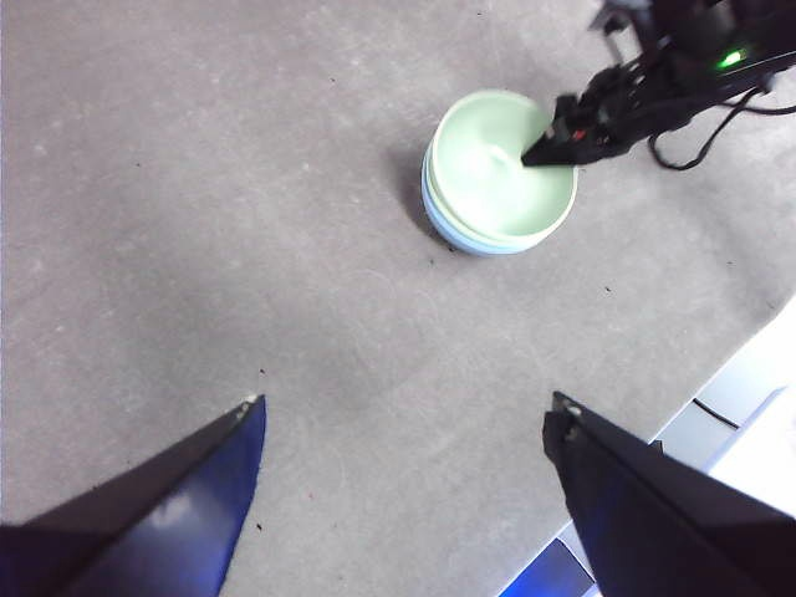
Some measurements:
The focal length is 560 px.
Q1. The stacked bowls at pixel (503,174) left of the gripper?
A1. Nope.

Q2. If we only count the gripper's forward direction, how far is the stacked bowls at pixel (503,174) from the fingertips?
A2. 439mm or so.

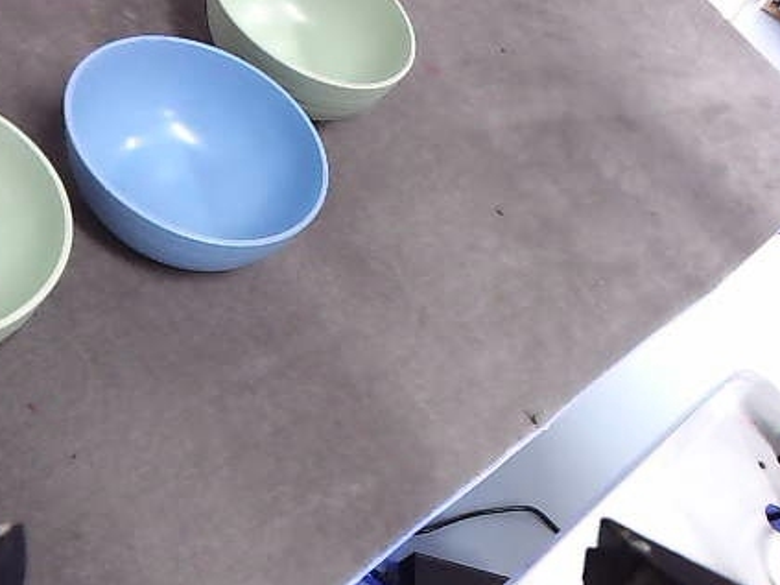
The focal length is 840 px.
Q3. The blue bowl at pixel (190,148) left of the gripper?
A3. Yep.

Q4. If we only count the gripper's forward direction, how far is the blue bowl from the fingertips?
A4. 379mm or so.

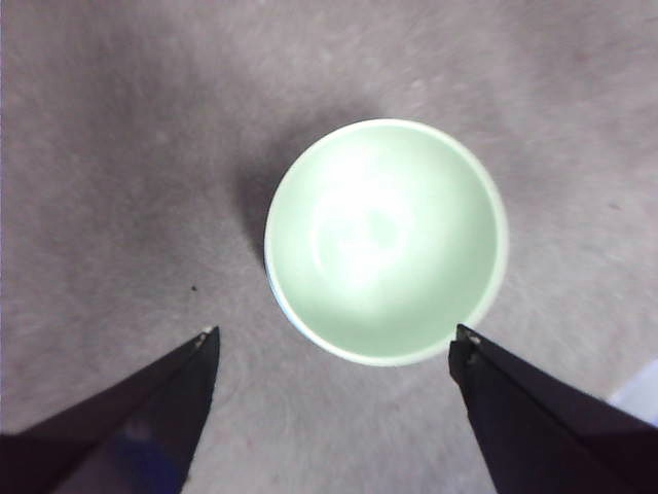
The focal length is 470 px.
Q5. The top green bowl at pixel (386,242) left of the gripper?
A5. Nope.

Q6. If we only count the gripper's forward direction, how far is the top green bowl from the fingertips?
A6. 211mm or so.

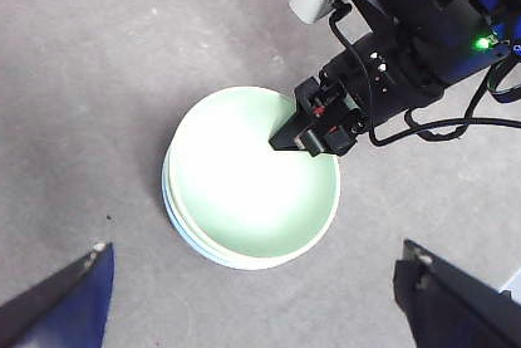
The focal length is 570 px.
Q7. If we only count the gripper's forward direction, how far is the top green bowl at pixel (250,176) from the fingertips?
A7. 327mm or so.

